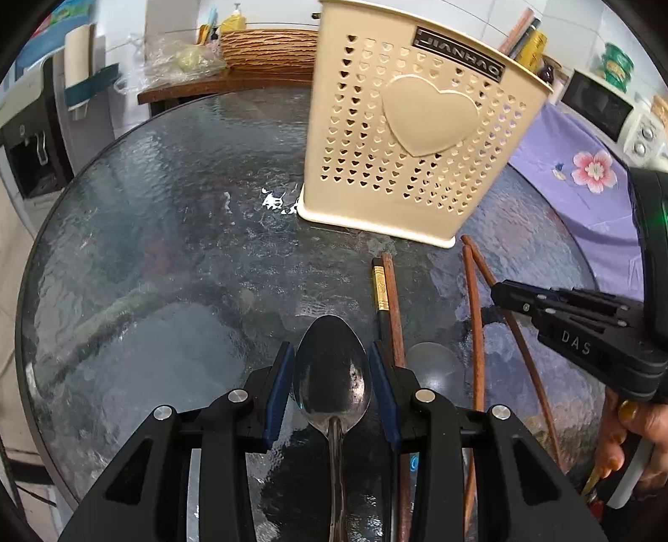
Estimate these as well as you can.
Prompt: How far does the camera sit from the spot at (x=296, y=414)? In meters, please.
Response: The camera is 0.112 m from the spot at (x=296, y=414).

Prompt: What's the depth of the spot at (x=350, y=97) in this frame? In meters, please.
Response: Close to 0.117 m.

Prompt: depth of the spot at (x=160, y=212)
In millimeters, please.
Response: Roughly 178 mm from the viewpoint.

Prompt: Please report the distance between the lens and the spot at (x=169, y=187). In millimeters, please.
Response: Close to 198 mm.

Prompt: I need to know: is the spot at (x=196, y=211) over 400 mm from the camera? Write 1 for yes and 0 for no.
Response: 0

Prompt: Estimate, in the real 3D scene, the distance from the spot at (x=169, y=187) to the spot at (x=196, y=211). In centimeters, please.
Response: It's about 5.5 cm.

